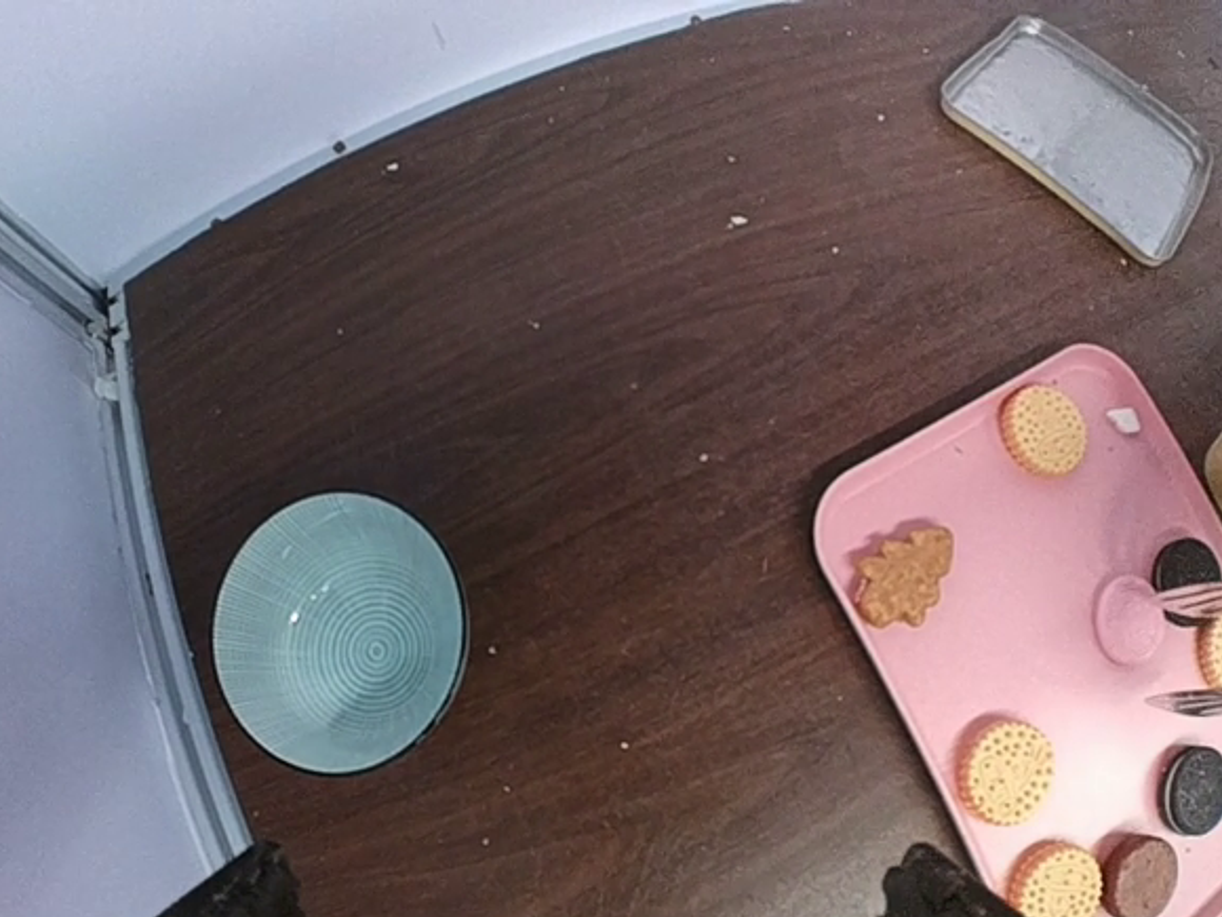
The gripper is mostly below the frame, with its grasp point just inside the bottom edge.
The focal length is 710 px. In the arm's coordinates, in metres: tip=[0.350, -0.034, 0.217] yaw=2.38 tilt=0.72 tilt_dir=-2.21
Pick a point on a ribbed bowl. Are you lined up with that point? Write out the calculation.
Ribbed bowl: at (340, 637)
Going straight down, the gripper lands at: (646, 790)
Offset right in the image ≈ -0.131 m
Offset up in the image ≈ 0.063 m
Image right, in the arm's axes = (cos(yaw), sin(yaw)) = (cos(2.38), sin(2.38)) = (-0.724, 0.690)
Image up, in the arm's axes = (-sin(yaw), cos(yaw)) = (-0.690, -0.724)
Move = offset right × image right + offset up × image up = -0.131 × (-0.724, 0.690) + 0.063 × (-0.690, -0.724) = (0.051, -0.136) m
Target = tip + move = (0.350, -0.034) + (0.051, -0.136) = (0.401, -0.170) m
Length of the move = √(0.051² + (-0.136)²) = 0.145 m
Lined up (within 0.02 m)? 0.145 ≥ 0.02, so no
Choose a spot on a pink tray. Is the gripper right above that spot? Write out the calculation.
Pink tray: at (1003, 648)
Going straight down, the gripper lands at: (646, 790)
Offset right in the image ≈ 0.167 m
Offset up in the image ≈ 0.054 m
Image right, in the arm's axes = (cos(yaw), sin(yaw)) = (cos(2.38), sin(2.38)) = (-0.724, 0.690)
Image up, in the arm's axes = (-sin(yaw), cos(yaw)) = (-0.690, -0.724)
Move = offset right × image right + offset up × image up = 0.167 × (-0.724, 0.690) + 0.054 × (-0.690, -0.724) = (-0.158, 0.076) m
Target = tip + move = (0.350, -0.034) + (-0.158, 0.076) = (0.192, 0.042) m
Length of the move = √((-0.158)² + 0.076²) = 0.175 m
Lined up (within 0.02 m)? 0.175 ≥ 0.02, so no
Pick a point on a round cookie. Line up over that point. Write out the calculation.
Round cookie: at (1041, 422)
Going straight down, the gripper lands at: (646, 790)
Offset right in the image ≈ 0.202 m
Offset up in the image ≈ 0.161 m
Image right, in the arm's axes = (cos(yaw), sin(yaw)) = (cos(2.38), sin(2.38)) = (-0.724, 0.690)
Image up, in the arm's axes = (-sin(yaw), cos(yaw)) = (-0.690, -0.724)
Move = offset right × image right + offset up × image up = 0.202 × (-0.724, 0.690) + 0.161 × (-0.690, -0.724) = (-0.257, 0.023) m
Target = tip + move = (0.350, -0.034) + (-0.257, 0.023) = (0.093, -0.011) m
Length of the move = √((-0.257)² + 0.023²) = 0.258 m
Lined up to begin with (within 0.02 m)? 0.258 ≥ 0.02, so no
